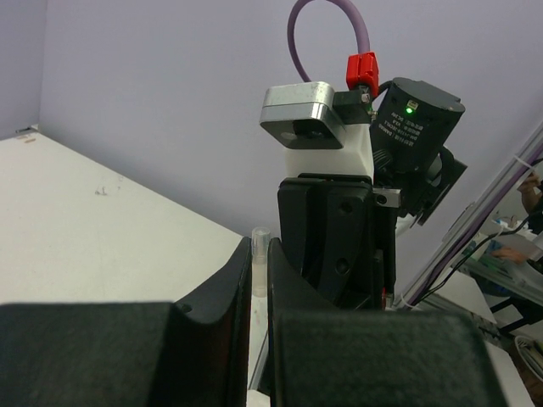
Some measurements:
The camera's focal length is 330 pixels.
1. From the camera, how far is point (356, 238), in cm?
Estimated at 18.6 cm.
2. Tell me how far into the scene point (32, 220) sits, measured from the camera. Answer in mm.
I'd say 582 mm.
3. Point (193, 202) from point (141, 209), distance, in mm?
Best guess: 142 mm.
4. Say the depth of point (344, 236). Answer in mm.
The depth is 189 mm.
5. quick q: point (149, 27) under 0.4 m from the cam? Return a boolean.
false
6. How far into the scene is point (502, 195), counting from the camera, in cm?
Roughly 63.8 cm.
